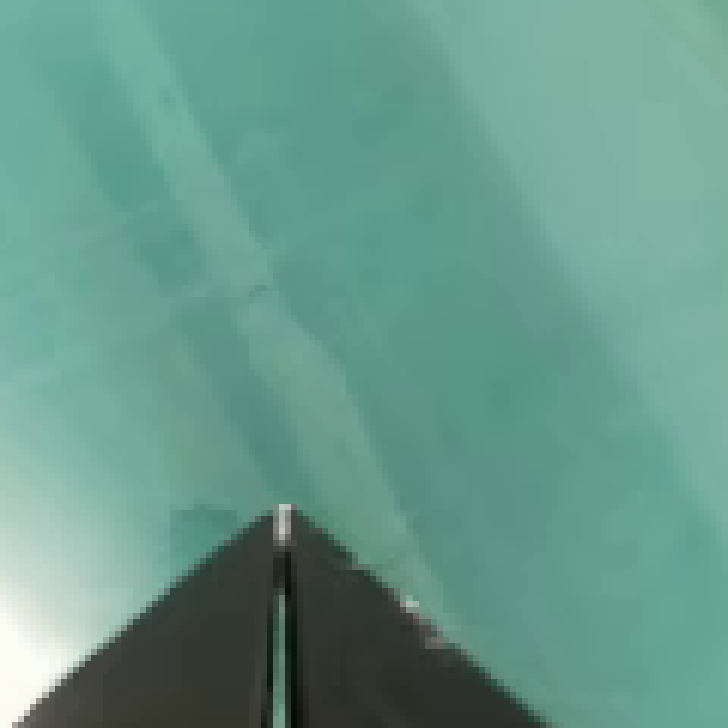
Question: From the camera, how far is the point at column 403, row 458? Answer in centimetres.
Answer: Roughly 44cm.

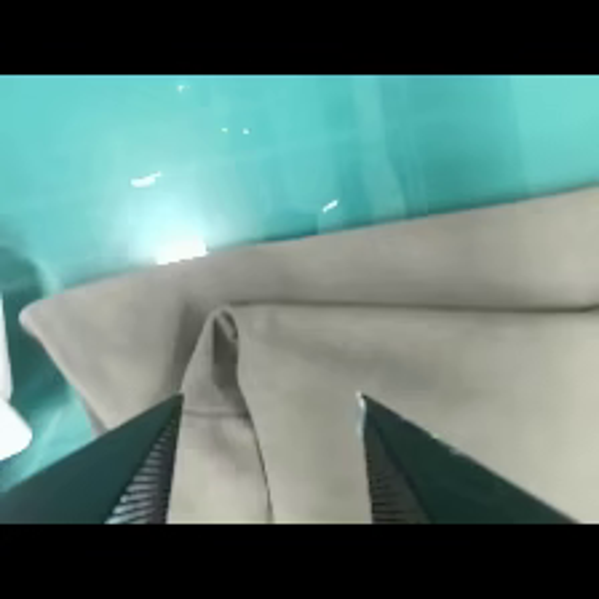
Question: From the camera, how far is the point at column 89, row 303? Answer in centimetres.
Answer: Roughly 27cm.

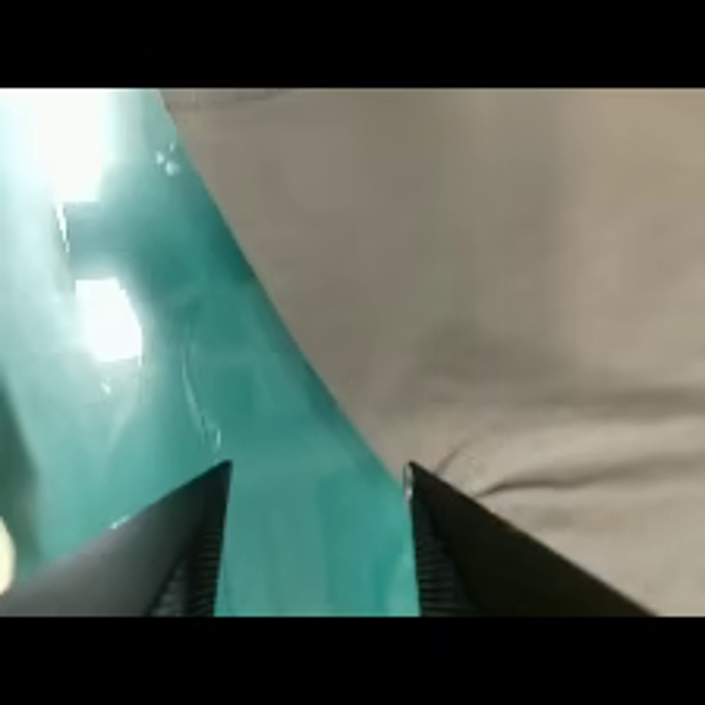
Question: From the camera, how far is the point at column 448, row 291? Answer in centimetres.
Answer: Roughly 22cm.

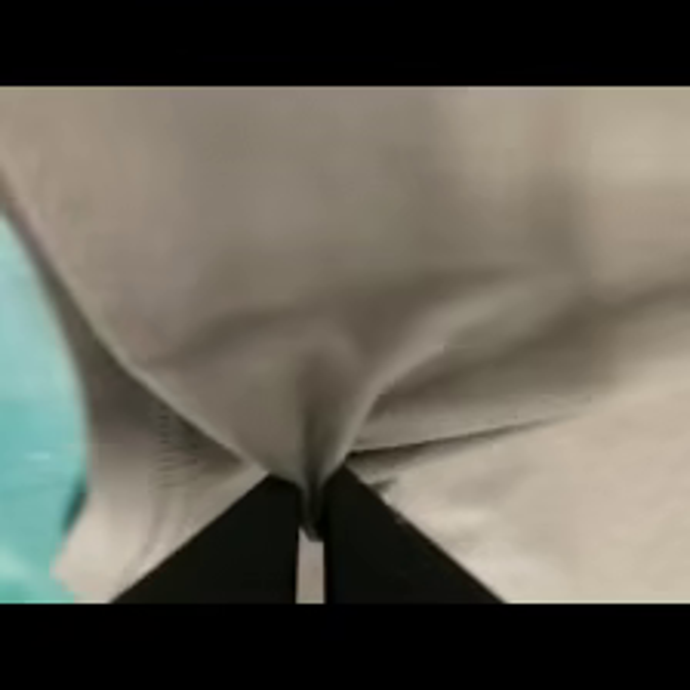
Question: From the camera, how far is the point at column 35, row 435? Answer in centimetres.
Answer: Roughly 20cm.

